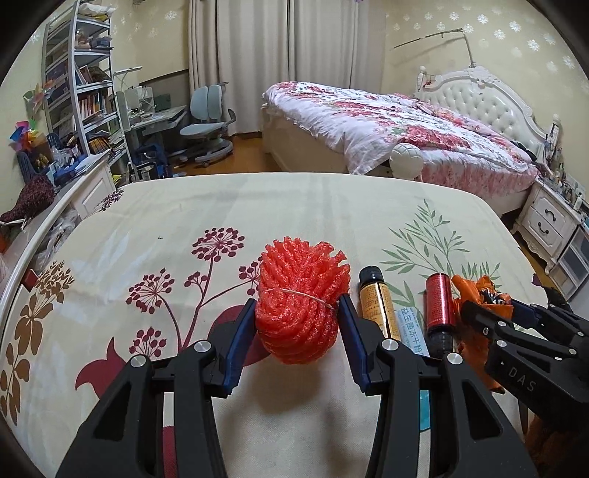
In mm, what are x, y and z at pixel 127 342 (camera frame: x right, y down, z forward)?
(-141, 80, 138)

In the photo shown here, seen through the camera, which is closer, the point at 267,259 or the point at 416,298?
the point at 267,259

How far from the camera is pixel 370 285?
0.162 m

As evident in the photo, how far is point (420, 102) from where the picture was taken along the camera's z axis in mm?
1625

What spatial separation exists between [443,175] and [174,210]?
745 mm

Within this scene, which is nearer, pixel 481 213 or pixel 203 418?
pixel 203 418

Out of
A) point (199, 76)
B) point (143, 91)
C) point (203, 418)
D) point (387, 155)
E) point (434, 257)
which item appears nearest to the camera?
point (203, 418)

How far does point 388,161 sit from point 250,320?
22.61 inches

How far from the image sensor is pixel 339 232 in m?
0.239

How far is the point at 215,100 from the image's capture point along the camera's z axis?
1.798 m

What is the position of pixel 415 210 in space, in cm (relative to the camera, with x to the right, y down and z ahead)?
(16.3, -4.9, 27.4)

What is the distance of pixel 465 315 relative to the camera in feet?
0.430

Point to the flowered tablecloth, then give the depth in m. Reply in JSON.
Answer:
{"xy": [257, 205], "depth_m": 0.280}

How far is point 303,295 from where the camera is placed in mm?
107

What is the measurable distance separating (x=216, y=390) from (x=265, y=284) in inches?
2.56

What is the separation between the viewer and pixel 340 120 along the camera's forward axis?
2.308ft

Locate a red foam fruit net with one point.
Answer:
(300, 294)

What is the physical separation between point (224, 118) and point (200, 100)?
15.86 inches

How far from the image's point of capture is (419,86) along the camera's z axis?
2.008m
